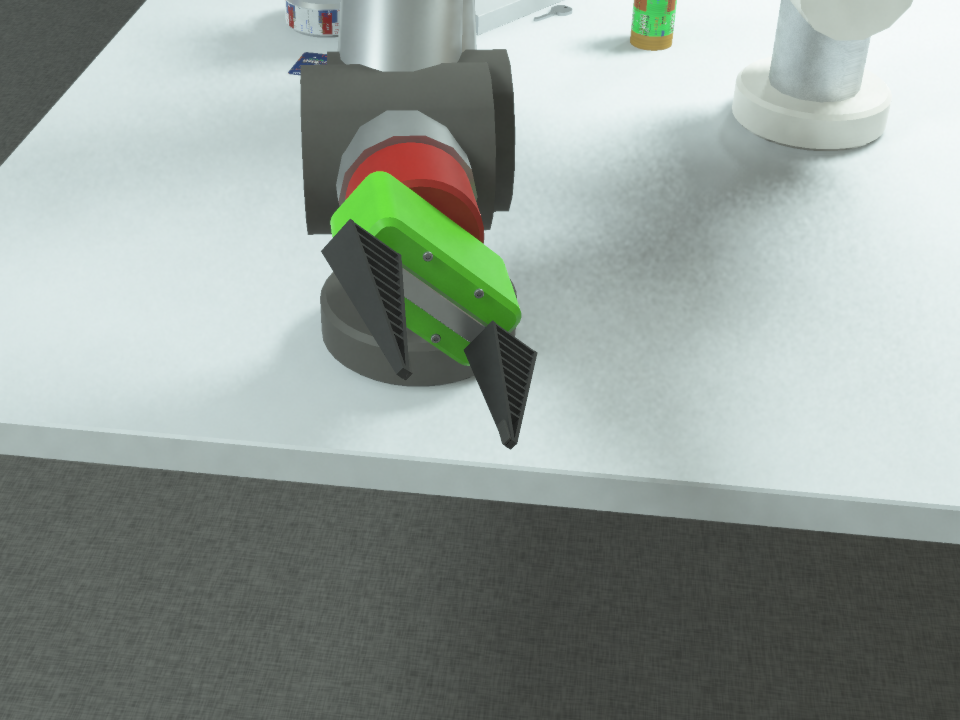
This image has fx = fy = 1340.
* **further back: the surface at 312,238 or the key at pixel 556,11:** the key at pixel 556,11
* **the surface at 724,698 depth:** 1596 mm
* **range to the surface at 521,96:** 1257 mm
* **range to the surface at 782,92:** 1191 mm
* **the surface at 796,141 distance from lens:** 1174 mm
